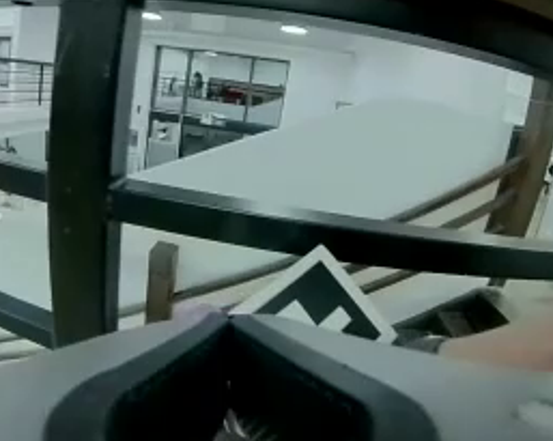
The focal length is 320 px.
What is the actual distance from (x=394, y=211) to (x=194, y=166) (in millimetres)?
1122

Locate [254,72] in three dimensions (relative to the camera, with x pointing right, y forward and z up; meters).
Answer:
(-0.436, 7.086, 3.472)

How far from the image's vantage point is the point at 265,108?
7351 millimetres

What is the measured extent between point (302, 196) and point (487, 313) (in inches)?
47.34

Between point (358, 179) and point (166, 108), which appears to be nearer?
point (358, 179)

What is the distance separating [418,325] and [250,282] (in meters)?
1.006

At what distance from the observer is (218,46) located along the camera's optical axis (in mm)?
6528

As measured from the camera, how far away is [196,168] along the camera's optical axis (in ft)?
5.692

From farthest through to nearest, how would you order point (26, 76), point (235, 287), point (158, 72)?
point (158, 72), point (26, 76), point (235, 287)

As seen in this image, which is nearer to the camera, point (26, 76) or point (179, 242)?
point (179, 242)

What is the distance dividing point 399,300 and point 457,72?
7.181ft

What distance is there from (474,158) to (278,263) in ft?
4.034

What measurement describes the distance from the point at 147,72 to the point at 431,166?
7.299 metres

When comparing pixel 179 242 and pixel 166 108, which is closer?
pixel 179 242

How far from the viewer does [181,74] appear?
711.2 centimetres

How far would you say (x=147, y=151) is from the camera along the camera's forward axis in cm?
773.3

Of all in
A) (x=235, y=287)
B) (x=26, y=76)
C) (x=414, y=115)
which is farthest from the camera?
(x=26, y=76)

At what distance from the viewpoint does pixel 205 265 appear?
6.272 ft

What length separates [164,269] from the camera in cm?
182.0

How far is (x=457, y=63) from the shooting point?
2.709 m

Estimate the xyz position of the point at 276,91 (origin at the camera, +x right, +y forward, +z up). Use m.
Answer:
(0.058, 7.206, 2.999)

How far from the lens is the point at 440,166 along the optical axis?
1699 mm

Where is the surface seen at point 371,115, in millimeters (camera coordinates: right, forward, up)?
(504, 1628, 533)
